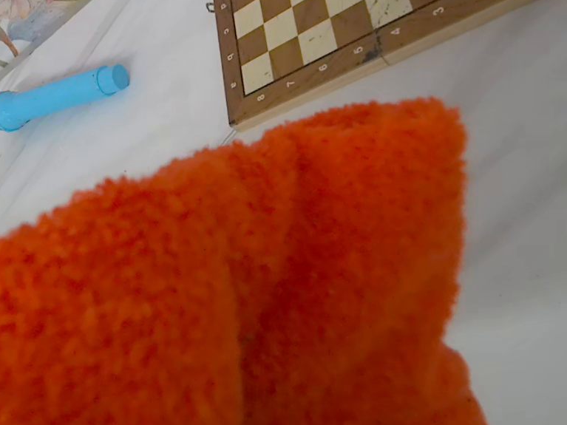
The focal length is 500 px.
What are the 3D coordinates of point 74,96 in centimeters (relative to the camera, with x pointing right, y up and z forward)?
(-22.4, 11.6, 48.8)

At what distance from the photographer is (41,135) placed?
1.788ft

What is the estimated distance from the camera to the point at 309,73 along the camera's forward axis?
0.36 metres

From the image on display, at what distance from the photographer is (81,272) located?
0.06 m

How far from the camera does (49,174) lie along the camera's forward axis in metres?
0.52

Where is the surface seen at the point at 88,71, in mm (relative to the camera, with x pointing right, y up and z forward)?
(-224, 152, 525)

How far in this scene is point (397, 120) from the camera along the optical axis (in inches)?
4.00

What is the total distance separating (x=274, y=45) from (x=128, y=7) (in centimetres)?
22.5

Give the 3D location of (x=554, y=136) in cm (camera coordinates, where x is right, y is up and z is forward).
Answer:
(13.5, 4.0, 30.2)

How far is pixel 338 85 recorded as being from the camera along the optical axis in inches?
14.29

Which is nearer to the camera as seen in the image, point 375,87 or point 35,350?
point 35,350

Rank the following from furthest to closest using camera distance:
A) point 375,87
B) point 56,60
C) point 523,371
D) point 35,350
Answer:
point 56,60 > point 375,87 > point 523,371 > point 35,350

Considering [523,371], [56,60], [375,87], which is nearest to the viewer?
[523,371]

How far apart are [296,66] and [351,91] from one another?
43 mm

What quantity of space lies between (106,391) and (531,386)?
0.27 meters

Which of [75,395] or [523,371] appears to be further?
[523,371]

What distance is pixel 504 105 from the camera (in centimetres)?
31.6

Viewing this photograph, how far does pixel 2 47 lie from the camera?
0.64 m

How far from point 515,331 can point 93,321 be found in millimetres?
272

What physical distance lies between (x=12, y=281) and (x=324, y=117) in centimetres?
6.9

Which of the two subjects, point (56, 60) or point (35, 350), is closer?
point (35, 350)

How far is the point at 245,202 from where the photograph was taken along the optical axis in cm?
8.0
